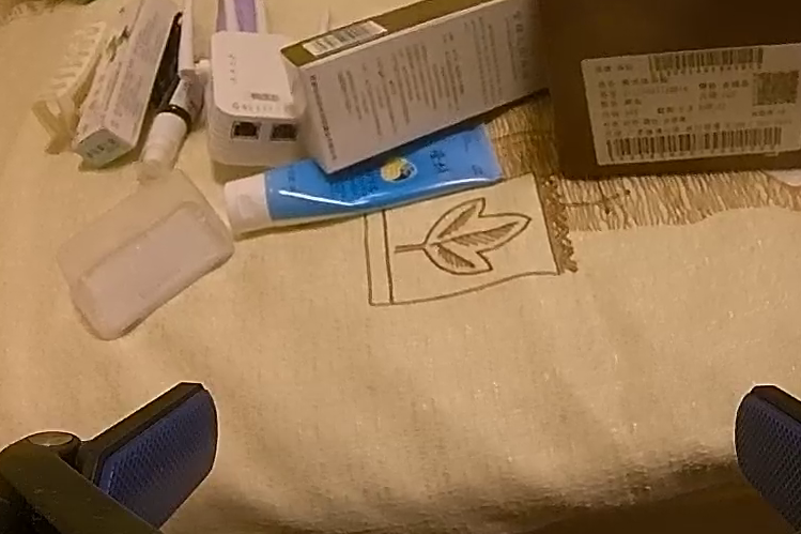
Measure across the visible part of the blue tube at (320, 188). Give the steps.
Real size ≈ 13.9 cm
Endpoints: (227, 208), (494, 154)
Size in the image = sqrt((494 - 227)^2 + (208 - 154)^2) = 272 px
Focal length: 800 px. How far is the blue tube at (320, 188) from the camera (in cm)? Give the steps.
Distance = focal length * real size / size in the image = 800 * 13.9 / 272 = 40.9 cm
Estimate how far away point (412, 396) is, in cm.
33.1
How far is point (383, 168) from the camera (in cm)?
41.2
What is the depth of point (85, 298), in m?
0.39
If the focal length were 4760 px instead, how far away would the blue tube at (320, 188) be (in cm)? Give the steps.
Distance = focal length * real size / size in the image = 4760 * 13.9 / 272 = 243.2 cm
